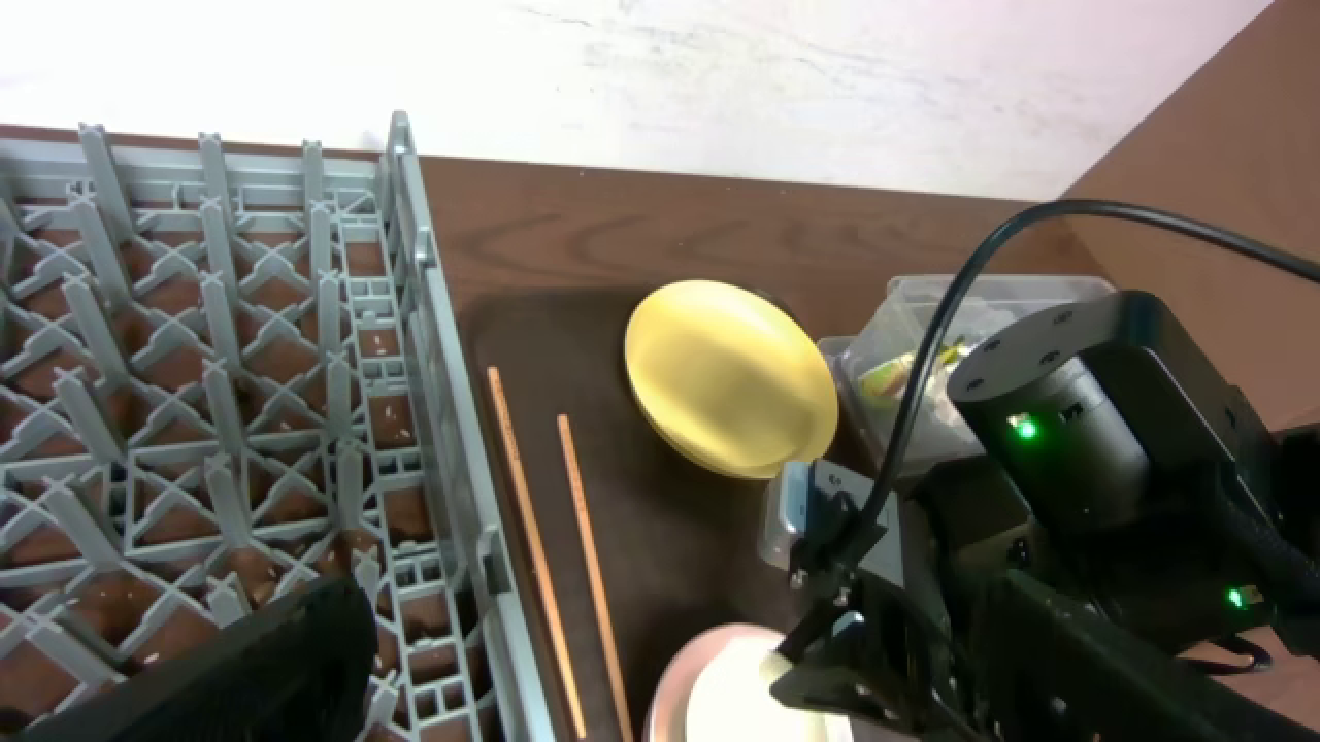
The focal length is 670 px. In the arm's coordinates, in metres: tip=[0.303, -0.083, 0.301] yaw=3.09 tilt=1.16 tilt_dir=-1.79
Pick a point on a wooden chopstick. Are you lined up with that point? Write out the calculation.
Wooden chopstick: pixel (491, 372)
Where the gripper would land if lowered vertically: below the image
Error right in the image ≈ -0.012 m
Error up in the image ≈ 0.255 m
Image right, in the arm's axes = (cos(yaw), sin(yaw)) = (cos(3.09), sin(3.09)) = (-0.999, 0.052)
Image up, in the arm's axes = (-sin(yaw), cos(yaw)) = (-0.052, -0.999)
Move = error right × image right + error up × image up = -0.012 × (-0.999, 0.052) + 0.255 × (-0.052, -0.999) = (-0.001, -0.255) m
Target = tip + move = (0.303, -0.083) + (-0.001, -0.255) = (0.302, -0.338) m
Length of the move = √((-0.001)² + (-0.255)²) = 0.255 m
Lined up (within 0.02 m)? 0.255 ≥ 0.02, so no
